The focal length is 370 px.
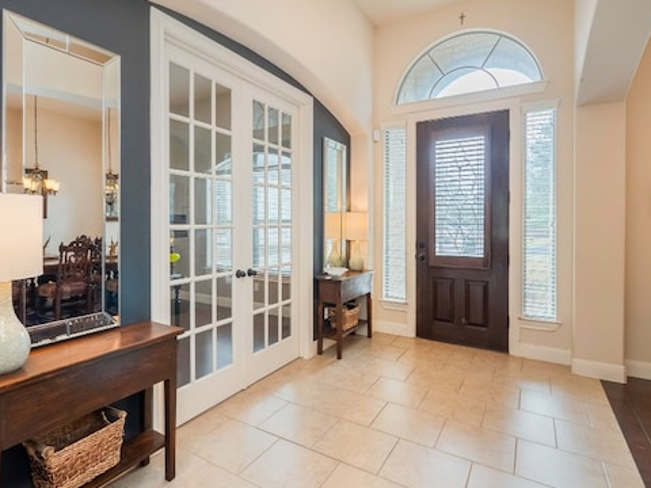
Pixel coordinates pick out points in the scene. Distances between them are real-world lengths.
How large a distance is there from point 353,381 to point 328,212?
5.66 ft

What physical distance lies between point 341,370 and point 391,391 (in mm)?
537

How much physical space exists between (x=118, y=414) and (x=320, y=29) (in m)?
3.41

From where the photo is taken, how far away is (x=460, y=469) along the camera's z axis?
7.06 ft

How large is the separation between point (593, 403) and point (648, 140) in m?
2.30

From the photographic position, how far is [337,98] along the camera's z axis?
147 inches

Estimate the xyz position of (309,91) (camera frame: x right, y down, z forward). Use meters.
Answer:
(-0.17, -1.53, 3.62)

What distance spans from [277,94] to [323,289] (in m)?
1.91

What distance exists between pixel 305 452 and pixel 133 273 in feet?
4.77

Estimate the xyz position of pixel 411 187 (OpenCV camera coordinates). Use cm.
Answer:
(96, -66, 431)

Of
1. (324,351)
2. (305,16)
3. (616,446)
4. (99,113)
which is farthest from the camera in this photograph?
(324,351)

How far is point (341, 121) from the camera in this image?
4215 millimetres

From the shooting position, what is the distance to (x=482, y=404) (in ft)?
9.57

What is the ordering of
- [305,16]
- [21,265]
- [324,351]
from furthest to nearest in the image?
[324,351] → [305,16] → [21,265]

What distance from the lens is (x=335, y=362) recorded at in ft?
11.9

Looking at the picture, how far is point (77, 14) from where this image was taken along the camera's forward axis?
1.75 metres

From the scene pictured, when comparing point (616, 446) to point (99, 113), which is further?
point (616, 446)

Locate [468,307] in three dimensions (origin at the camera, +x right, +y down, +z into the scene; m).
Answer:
(1.51, 0.66, 4.17)

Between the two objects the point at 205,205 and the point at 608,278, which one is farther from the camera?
the point at 608,278

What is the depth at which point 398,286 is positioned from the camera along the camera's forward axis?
14.9 ft

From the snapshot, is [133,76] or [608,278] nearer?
[133,76]

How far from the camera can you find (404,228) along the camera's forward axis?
4414 mm

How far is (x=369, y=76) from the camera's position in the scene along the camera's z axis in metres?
4.37
